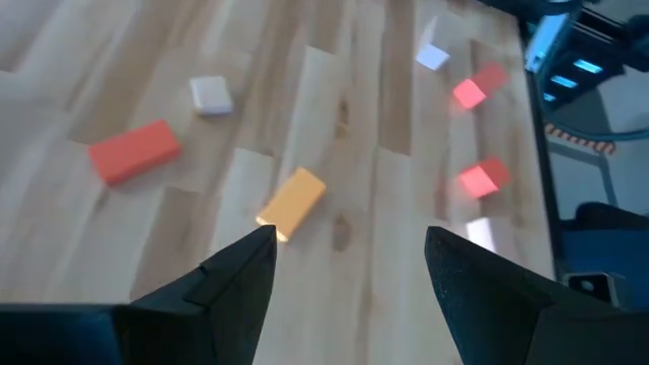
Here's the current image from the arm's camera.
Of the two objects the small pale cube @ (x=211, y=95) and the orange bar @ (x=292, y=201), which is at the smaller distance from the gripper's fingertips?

orange bar

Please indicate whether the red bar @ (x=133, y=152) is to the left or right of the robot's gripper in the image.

left

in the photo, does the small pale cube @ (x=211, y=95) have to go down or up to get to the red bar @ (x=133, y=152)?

down

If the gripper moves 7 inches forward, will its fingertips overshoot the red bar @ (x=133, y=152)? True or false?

True.

